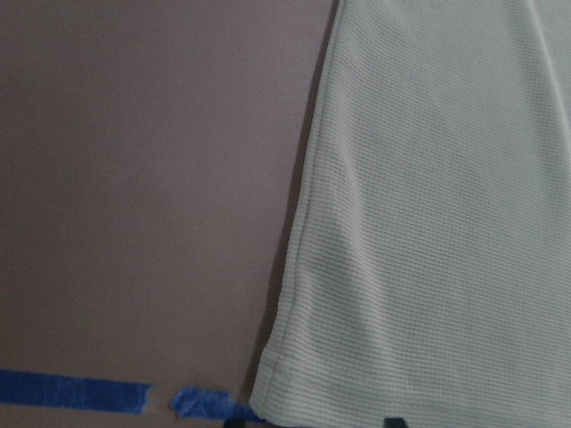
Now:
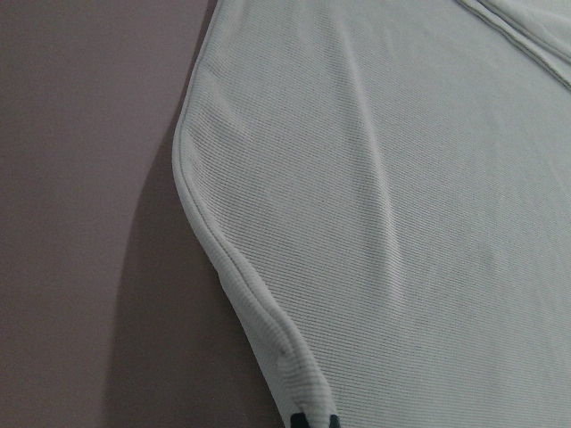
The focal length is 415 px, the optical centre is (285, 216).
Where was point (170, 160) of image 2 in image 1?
[331, 57]
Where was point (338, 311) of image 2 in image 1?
[519, 236]
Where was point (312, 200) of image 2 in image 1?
[482, 107]
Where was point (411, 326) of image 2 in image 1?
out of view
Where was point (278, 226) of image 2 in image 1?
[448, 135]
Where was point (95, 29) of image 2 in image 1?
out of view
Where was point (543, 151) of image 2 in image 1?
out of view
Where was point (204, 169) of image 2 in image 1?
[367, 68]
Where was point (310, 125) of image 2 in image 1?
[473, 22]
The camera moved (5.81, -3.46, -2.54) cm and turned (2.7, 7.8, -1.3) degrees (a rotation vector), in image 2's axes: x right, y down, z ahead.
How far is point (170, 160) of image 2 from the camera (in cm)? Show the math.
Same point in image 1: (331, 57)
Lens distortion: small
Without the rotation = (331, 57) rotated by (-2.7, -7.8, 1.3) degrees = (277, 80)
Parallax in x = 277 − 170 = 107 px
Pixels from centre = 277 − 285 = -8 px
Depth = (focal length × move right − pixels from centre × move ahead) / parallax = (415 × 5.81 − (-8) × (-2.54)) / 107 = (2411.15 − 20.32) / 107 = 2390.83 / 107 = 22.3 cm
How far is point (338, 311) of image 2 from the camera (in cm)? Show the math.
Same point in image 1: (519, 236)
Lens distortion: small
Without the rotation = (519, 236) rotated by (-2.7, -7.8, 1.3) degrees = (449, 258)
Parallax in x = 449 − 338 = 111 px
Pixels from centre = 449 − 285 = 164 px
Depth = (focal length × move right − pixels from centre × move ahead) / parallax = (415 × 5.81 − 164 × (-2.54)) / 111 = (2411.15 − (-416.56)) / 111 = 2827.71 / 111 = 25.5 cm
